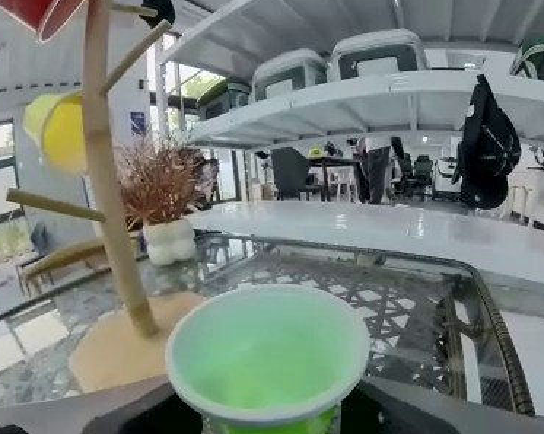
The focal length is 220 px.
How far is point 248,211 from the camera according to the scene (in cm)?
104.2

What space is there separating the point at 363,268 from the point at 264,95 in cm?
77.6

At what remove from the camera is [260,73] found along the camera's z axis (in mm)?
833

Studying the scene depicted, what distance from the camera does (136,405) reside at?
1.73 inches

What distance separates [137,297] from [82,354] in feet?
0.274

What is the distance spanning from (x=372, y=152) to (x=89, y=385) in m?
3.223

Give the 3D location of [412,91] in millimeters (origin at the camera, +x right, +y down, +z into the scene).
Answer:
(305, -296, 434)

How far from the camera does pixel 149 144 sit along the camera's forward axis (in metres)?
0.338

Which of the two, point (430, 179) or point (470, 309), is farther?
point (430, 179)

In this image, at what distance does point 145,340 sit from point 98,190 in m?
0.133

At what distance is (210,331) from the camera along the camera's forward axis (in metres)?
0.080

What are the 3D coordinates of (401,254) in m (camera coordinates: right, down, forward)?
(0.224, 0.056, 0.346)

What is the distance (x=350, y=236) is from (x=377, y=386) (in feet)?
1.860

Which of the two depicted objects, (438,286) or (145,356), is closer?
(145,356)

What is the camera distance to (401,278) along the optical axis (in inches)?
11.25

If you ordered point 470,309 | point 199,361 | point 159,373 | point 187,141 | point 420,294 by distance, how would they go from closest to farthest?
point 199,361
point 159,373
point 470,309
point 420,294
point 187,141

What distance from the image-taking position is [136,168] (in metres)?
0.343

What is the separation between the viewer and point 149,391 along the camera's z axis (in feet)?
0.172

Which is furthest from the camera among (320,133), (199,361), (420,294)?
(320,133)

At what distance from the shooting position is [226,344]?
0.272 ft

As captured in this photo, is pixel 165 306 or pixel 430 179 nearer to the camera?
pixel 165 306

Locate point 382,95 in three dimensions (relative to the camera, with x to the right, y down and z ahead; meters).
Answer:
(0.258, -0.300, 0.486)

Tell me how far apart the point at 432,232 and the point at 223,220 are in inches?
28.47
